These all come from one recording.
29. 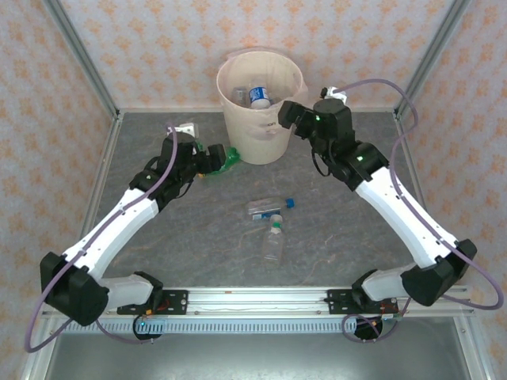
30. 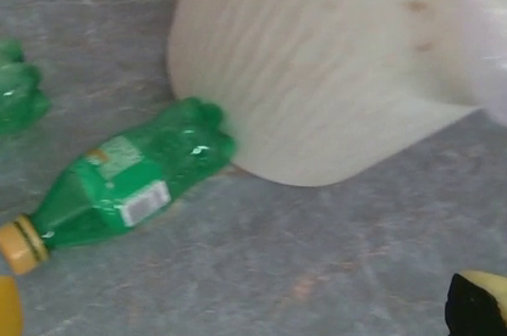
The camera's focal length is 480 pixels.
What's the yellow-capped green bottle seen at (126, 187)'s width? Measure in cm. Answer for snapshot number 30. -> About 5 cm.
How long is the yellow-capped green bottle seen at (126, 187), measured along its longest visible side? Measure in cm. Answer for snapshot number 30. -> About 16 cm.
